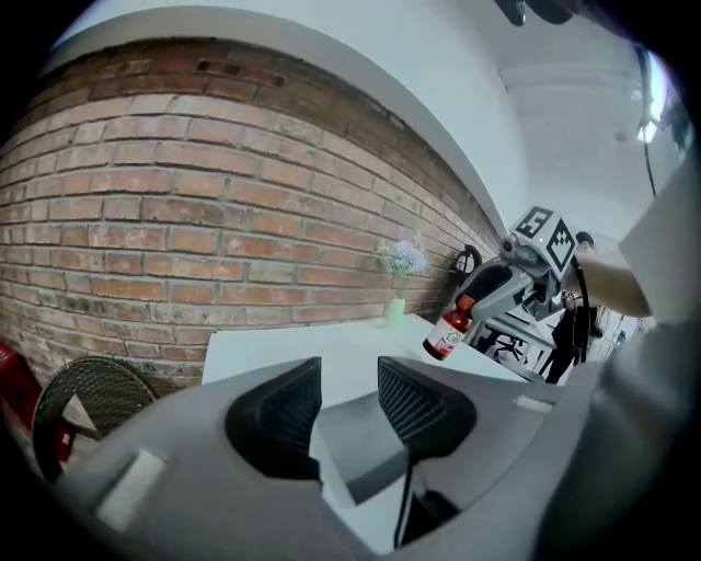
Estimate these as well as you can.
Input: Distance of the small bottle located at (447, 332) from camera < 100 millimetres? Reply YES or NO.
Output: NO
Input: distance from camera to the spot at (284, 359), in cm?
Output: 33 centimetres
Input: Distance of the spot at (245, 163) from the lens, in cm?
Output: 28 centimetres
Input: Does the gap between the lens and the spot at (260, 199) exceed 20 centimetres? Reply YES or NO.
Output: YES
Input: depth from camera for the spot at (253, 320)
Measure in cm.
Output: 39 centimetres
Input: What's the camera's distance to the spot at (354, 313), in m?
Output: 0.57 metres
